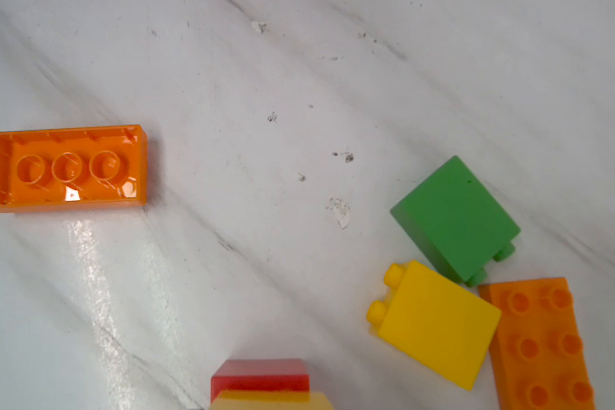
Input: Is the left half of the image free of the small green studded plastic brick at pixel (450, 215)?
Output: yes
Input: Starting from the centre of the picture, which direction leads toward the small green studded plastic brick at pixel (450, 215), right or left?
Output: right
